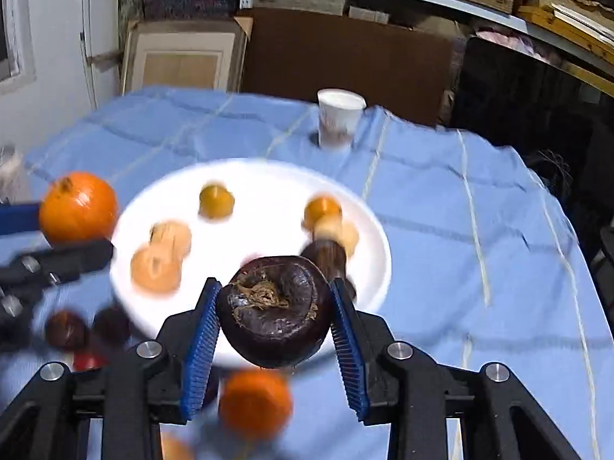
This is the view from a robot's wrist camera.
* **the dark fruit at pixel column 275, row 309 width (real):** 40 mm
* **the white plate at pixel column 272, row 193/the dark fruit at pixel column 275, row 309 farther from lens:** the white plate
